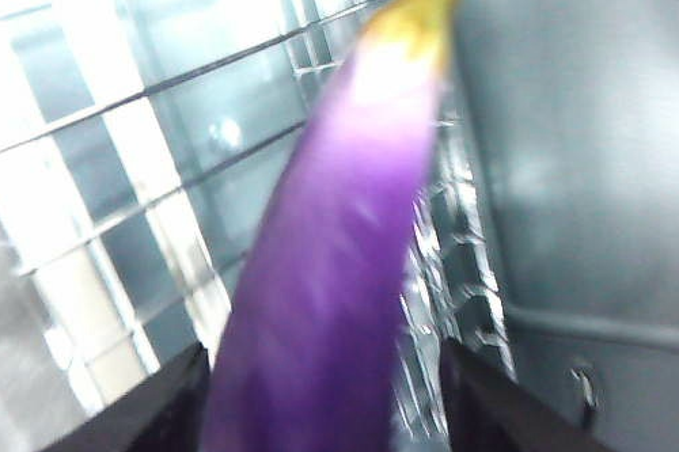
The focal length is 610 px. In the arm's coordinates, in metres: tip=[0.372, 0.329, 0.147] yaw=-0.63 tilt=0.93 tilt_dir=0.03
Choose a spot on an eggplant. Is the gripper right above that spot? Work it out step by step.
Eggplant: pixel (340, 272)
Where the gripper would land: (65, 335)
Error right in the picture ≈ -0.011 m, ignoring height (the point only appears right of the landing spot because of the viewpoint)
Error up in the picture ≈ 0.017 m
Picture right, in the arm's axes = (cos(yaw), sin(yaw)) = (cos(-0.63), sin(-0.63)) = (0.808, -0.589)
Picture up, in the arm's axes = (-sin(yaw), cos(yaw)) = (0.589, 0.808)
Move = error right × picture right + error up × picture up = -0.011 × (0.808, -0.589) + 0.017 × (0.589, 0.808) = (0.001, 0.020) m
Goal = tip + move = (0.372, 0.329) + (0.001, 0.020) = (0.373, 0.349) m
Distance to move = √(0.001² + 0.020²) = 0.02002 m
Lined up (within 0.02 m)? 0.02002 ≥ 0.02, so no
